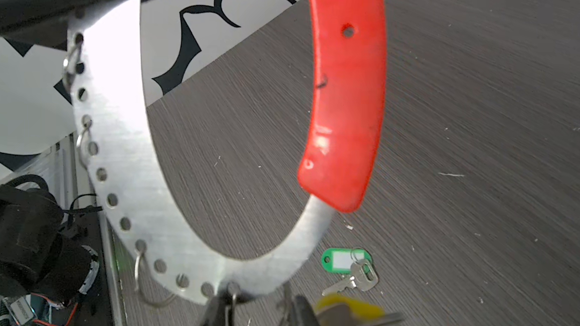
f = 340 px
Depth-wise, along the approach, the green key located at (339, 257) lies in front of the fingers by 7.1 inches.
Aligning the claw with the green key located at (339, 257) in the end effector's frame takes 3.3 inches right and 7.1 inches down.
